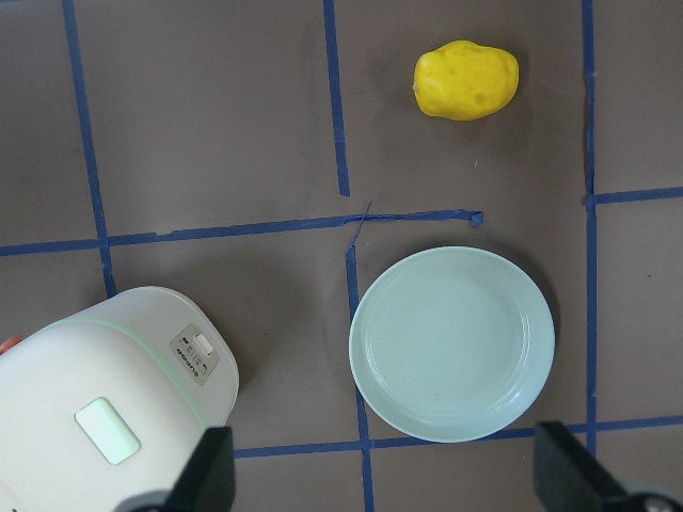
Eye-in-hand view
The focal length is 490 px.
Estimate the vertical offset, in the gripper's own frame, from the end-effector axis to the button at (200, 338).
It's 1.5in down.
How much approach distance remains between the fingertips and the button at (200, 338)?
10.6in ahead.
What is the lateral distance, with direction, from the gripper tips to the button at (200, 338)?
5.5in left, approximately.
